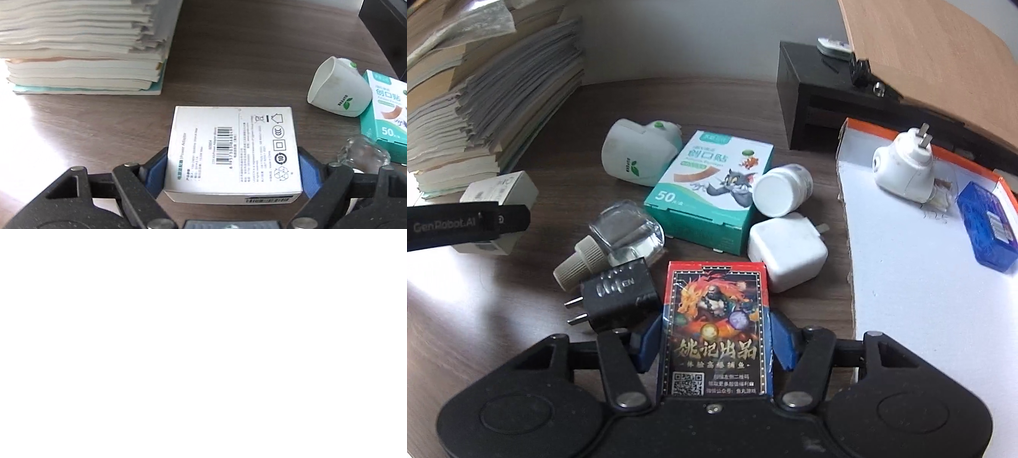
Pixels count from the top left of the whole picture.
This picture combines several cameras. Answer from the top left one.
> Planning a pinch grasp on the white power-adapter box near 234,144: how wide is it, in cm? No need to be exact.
approx. 7 cm
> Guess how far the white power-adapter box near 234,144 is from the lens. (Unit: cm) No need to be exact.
approx. 14 cm
